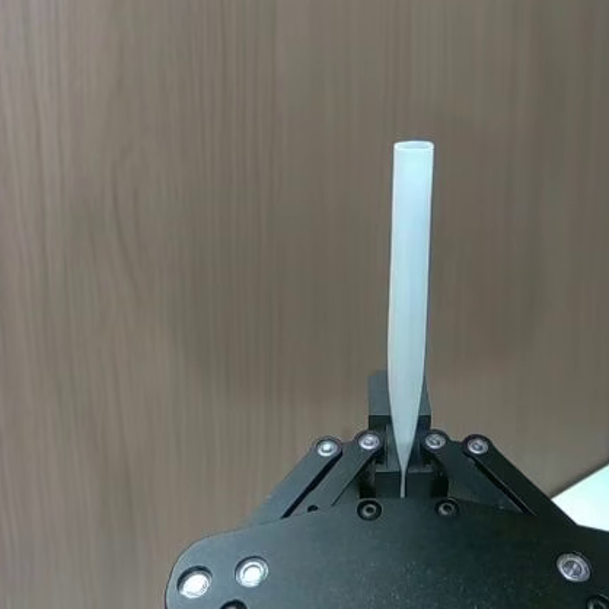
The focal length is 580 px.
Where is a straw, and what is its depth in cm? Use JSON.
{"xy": [410, 289], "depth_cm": 15.9}
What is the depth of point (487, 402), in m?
0.57
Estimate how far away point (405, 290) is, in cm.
15.9
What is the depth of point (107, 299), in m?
0.33
